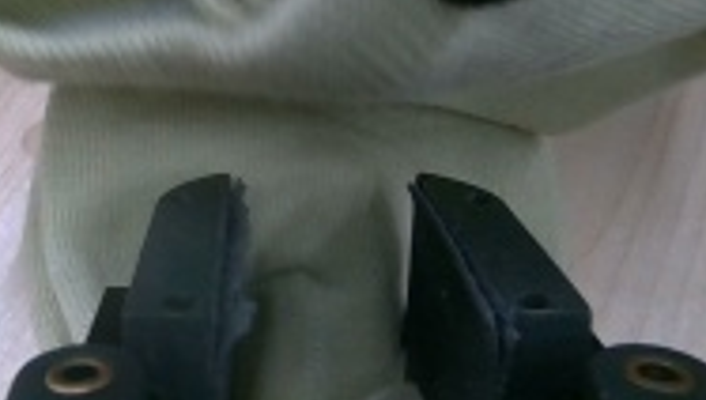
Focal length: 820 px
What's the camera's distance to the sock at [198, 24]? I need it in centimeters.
Roughly 7.0 cm from the viewpoint.
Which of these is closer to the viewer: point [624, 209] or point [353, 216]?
Point [353, 216] is the nearer one.
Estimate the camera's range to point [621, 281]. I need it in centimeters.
Its depth is about 13.4 cm.
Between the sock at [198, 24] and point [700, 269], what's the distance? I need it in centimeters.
My estimate is 10.1 cm.
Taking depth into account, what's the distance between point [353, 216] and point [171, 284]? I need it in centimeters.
About 2.7 cm apart.
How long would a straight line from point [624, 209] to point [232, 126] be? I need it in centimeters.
They're about 8.0 cm apart.
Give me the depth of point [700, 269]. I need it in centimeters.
It's about 13.9 cm away.
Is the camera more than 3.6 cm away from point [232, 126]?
yes
